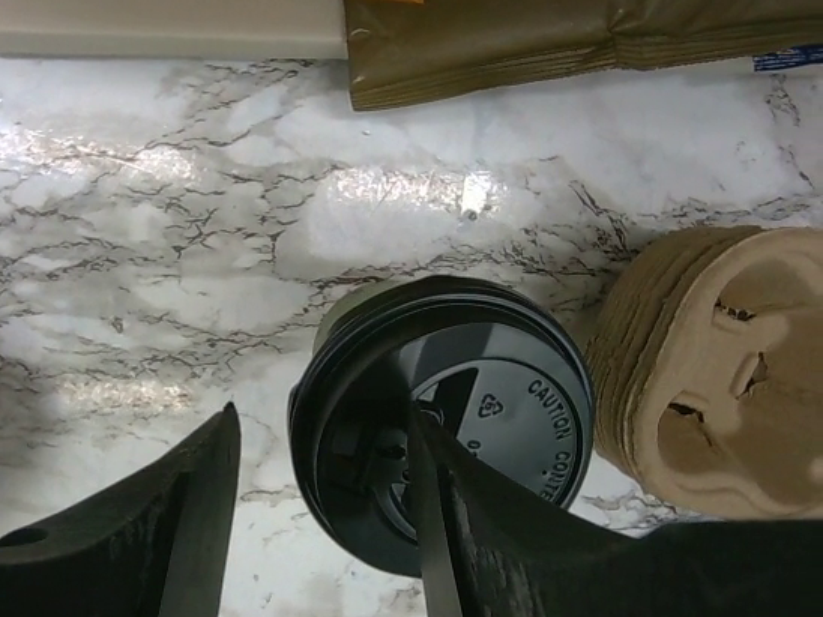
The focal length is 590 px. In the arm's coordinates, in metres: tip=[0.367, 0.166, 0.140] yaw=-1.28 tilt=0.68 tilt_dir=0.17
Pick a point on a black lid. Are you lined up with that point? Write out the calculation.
Black lid: pixel (460, 346)
Going straight down, the gripper lands at: (322, 424)
Offset right in the picture ≈ 0.034 m
Offset up in the picture ≈ 0.020 m
Picture right, in the arm's axes = (cos(yaw), sin(yaw)) = (cos(-1.28), sin(-1.28)) = (0.287, -0.958)
Picture up, in the arm's axes = (-sin(yaw), cos(yaw)) = (0.958, 0.287)
Move = offset right × picture right + offset up × picture up = 0.034 × (0.287, -0.958) + 0.020 × (0.958, 0.287) = (0.029, -0.027) m
New position = tip + move = (0.367, 0.166) + (0.029, -0.027) = (0.396, 0.139) m
Distance to move = √(0.029² + (-0.027)²) = 0.040 m
Lined up (within 0.02 m)? 0.040 ≥ 0.02, so no
